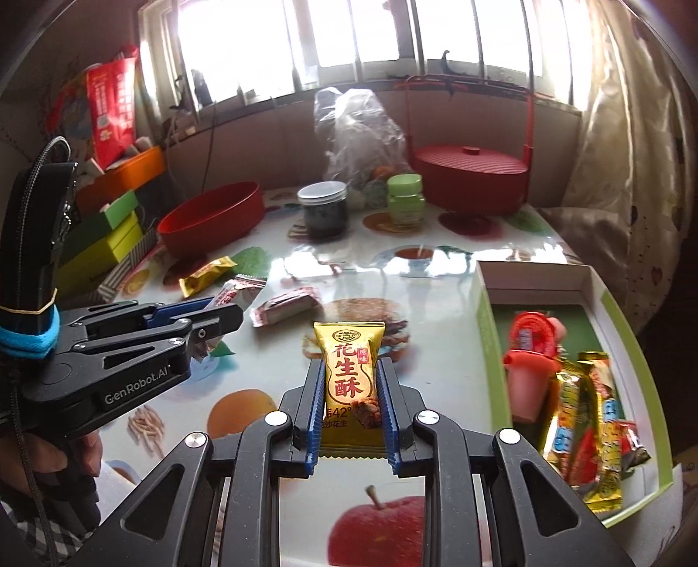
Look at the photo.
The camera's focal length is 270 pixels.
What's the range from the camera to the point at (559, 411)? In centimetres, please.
12.6 centimetres or so.
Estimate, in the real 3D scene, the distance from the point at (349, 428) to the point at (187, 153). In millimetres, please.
They're about 753 millimetres apart.
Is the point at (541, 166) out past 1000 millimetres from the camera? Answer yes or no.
No
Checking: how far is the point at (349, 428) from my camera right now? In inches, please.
The point at (349, 428) sits about 4.0 inches away.
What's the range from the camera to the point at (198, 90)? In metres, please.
Roughly 0.456 metres.
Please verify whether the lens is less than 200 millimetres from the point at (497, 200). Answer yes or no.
No
